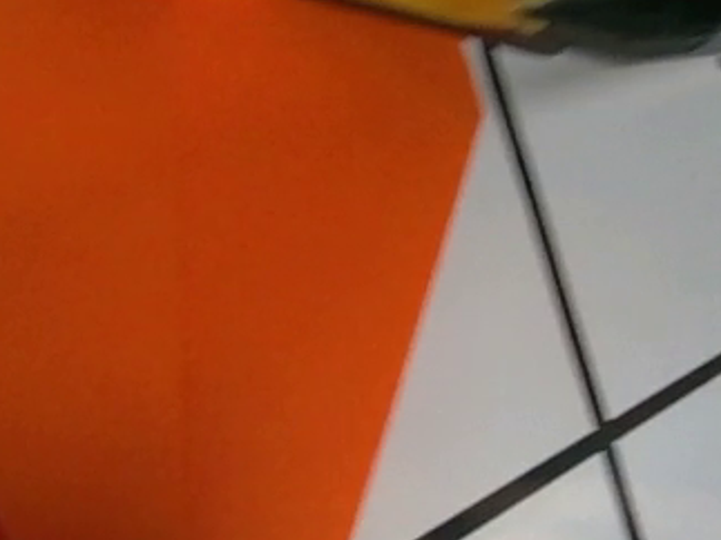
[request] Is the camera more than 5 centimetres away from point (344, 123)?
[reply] yes
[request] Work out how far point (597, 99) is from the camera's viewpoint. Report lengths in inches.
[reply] Somewhere near 6.7 inches.
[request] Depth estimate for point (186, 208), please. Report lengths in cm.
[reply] Depth: 11.4 centimetres.
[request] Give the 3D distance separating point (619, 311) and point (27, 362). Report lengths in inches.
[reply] It comes to 4.2 inches.
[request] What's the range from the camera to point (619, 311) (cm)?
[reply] I'd estimate 16.4 centimetres.
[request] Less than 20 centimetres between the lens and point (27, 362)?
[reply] yes
